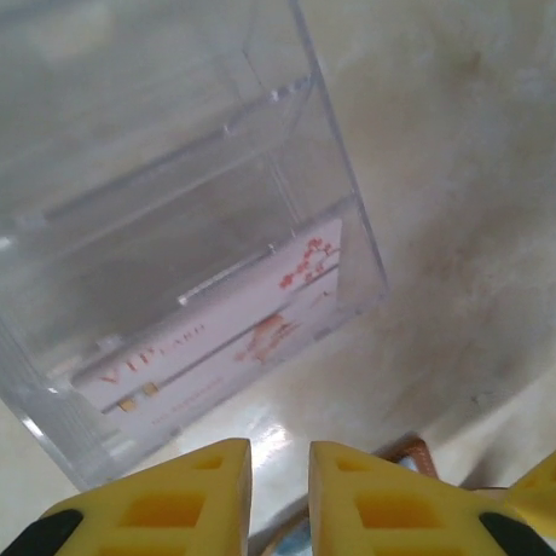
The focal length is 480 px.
Operator: To get my fingers lined up with the wallet at pixel x=412, y=452, which way and how far do I move sideways, in millimetres?
Robot: 59 mm right.
Operator: What's the range from the camera to the wallet at pixel x=412, y=452, in millimetres?
Robot: About 210 mm.
